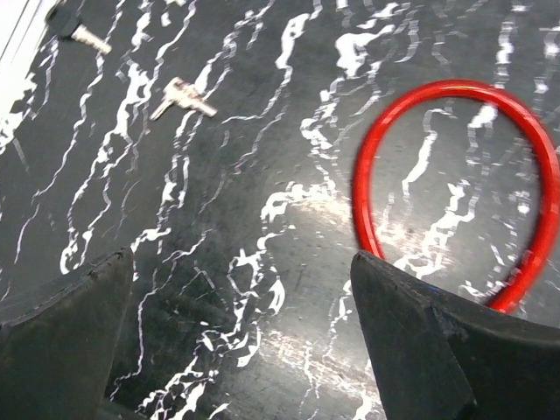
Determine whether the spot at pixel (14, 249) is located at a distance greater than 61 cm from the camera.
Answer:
Nope.
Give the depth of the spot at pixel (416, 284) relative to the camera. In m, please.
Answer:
0.109 m.
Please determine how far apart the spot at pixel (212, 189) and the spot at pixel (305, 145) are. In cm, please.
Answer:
8.7 cm.
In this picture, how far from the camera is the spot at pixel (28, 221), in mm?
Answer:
307 mm.
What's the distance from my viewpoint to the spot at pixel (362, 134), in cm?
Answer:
32.8 cm.
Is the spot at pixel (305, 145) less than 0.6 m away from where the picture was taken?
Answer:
Yep.
